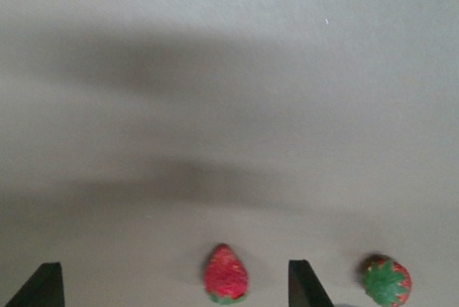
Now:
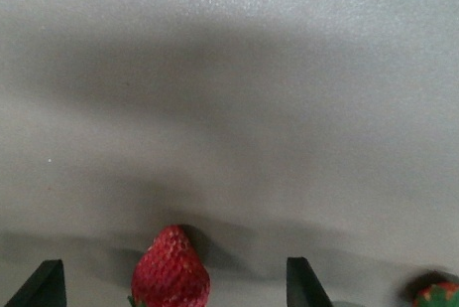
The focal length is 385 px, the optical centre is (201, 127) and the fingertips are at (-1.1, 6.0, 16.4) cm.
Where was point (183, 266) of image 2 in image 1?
[235, 269]
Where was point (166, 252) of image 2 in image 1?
[224, 262]
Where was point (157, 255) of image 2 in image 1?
[219, 265]
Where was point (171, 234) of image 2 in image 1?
[223, 251]
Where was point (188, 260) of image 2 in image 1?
[237, 265]
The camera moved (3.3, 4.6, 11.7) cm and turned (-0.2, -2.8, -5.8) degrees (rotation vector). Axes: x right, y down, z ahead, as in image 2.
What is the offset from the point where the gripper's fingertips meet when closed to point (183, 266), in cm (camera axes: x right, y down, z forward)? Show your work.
Same point in image 1: (235, 269)
Lens distortion: small
With the camera's turn undone = (235, 269) rotated by (0.2, 2.8, 5.8) degrees = (239, 272)
Disparity in x = 239 - 183 = 56 px
Pixels from centre = 239 - 201 = 38 px
Depth = (focal length * move right - pixels from centre * move ahead) / disparity = (385 * 3.3 - 38 * 11.7) / 56 = (1270.5 - 444.6) / 56 = 825.9 / 56 = 14.7 cm
Right of the camera = (x - centre x) * depth / focal length = (183 - 201) * 14.7 / 385 = -0.7 cm
Down from the camera = (y - centre y) * depth / focal length = (266 - 127) * 14.7 / 385 = 5.3 cm
Offset = (right, down, depth) - fingertips = (-0.7, 5.3, 14.7) - (-1.1, 6.0, 16.4) = (0.4, -0.7, -1.7) cm
If I closed now, would that point be between the fingertips? yes
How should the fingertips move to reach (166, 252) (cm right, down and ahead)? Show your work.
Same point in image 1: (224, 262)
Lens distortion: small
With the camera's turn undone = (224, 262) rotated by (0.2, 2.8, 5.8) degrees = (229, 264)
Disparity in x = 229 - 166 = 63 px
Pixels from centre = 229 - 201 = 28 px
Depth = (focal length * move right - pixels from centre * move ahead) / disparity = (385 * 3.3 - 28 * 11.7) / 63 = (1270.5 - 327.6) / 63 = 942.9 / 63 = 15.0 cm
Right of the camera = (x - centre x) * depth / focal length = (166 - 201) * 15.0 / 385 = -1.4 cm
Down from the camera = (y - centre y) * depth / focal length = (252 - 127) * 15.0 / 385 = 4.9 cm
Offset = (right, down, depth) - fingertips = (-1.4, 4.9, 15.0) - (-1.1, 6.0, 16.4) = (-0.3, -1.1, -1.4) cm
If I closed now, would that point be between the fingertips? maybe
